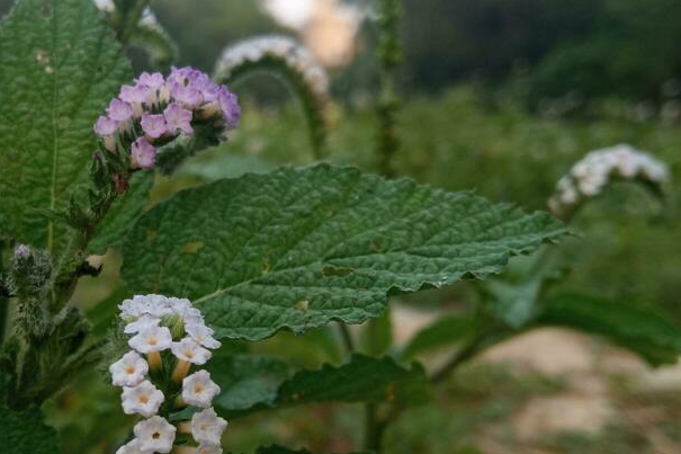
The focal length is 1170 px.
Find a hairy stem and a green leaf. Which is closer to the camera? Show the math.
Hairy stem: pixel (386, 26), depth ≈ 21.9 cm
Green leaf: pixel (319, 245), depth ≈ 15.0 cm
Comparison: 15.0 < 21.9
Closer: green leaf
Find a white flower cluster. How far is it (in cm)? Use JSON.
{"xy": [161, 400], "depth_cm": 13.1}
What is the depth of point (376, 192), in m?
0.15
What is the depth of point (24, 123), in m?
0.16
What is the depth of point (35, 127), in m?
0.16
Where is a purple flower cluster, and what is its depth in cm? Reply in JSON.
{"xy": [166, 110], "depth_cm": 14.1}
